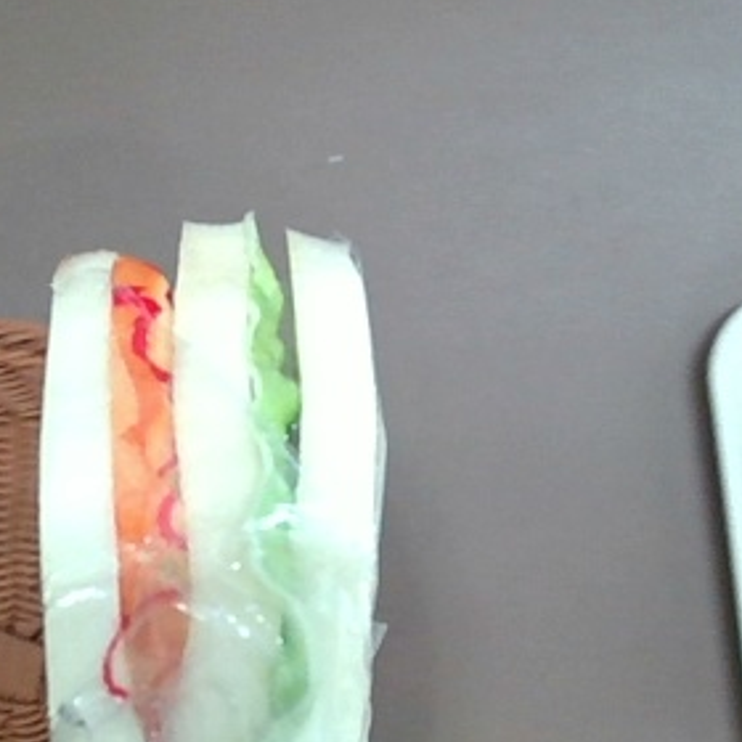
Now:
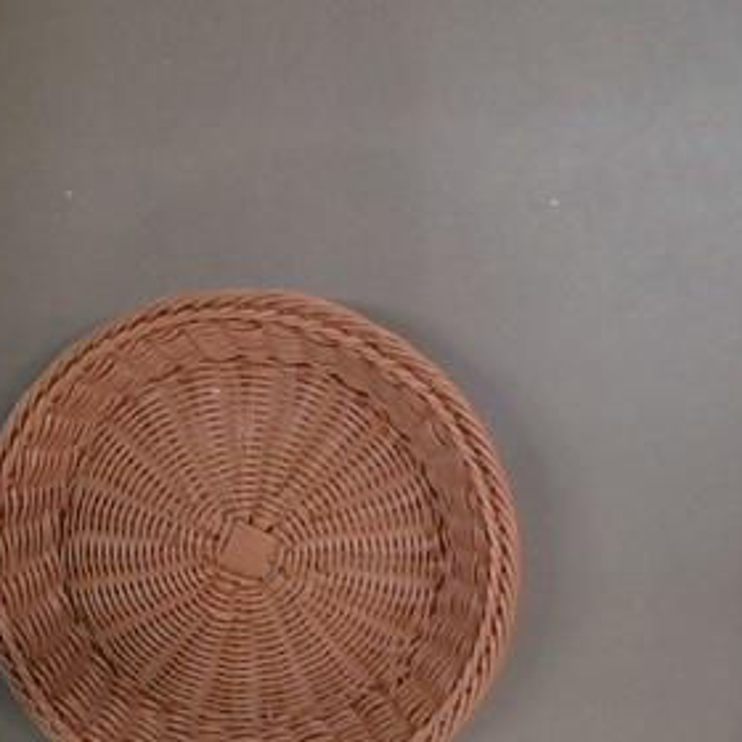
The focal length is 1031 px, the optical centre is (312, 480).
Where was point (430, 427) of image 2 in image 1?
hidden
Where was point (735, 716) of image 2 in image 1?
out of view
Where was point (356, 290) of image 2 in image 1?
hidden
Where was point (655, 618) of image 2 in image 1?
[572, 679]
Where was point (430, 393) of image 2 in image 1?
hidden
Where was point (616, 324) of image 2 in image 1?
[444, 301]
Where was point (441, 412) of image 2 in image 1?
hidden
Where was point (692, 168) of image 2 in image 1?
[504, 86]
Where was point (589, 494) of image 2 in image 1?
[452, 527]
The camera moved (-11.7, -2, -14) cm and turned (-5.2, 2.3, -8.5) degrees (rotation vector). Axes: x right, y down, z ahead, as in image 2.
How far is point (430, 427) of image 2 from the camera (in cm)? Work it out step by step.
Same point in image 1: hidden, so can't triangulate
Depth ~ 53.9 cm
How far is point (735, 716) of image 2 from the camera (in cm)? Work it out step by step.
Same point in image 1: out of view, so can't triangulate
Depth ~ 60.8 cm
